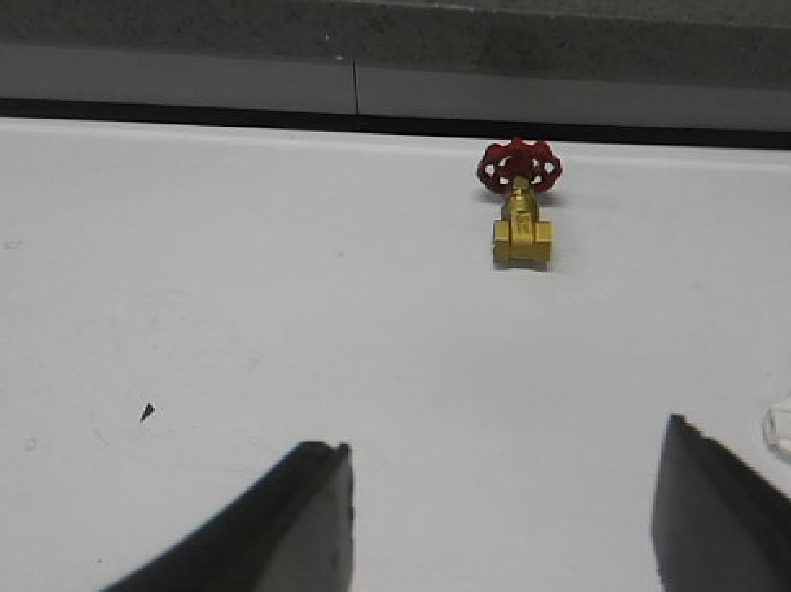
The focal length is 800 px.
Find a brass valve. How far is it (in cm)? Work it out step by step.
Pixel: (515, 169)
Opposite edges: (519, 139), (519, 261)
Span in the image = 261 - 139 = 122 px
Real span ~ 7.3 cm
Depth = focal length * real span / span in the image = 800 * 7.3 / 122 = 47.9 cm
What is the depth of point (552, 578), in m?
0.35
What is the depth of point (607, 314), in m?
0.46
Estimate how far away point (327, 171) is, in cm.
51.8
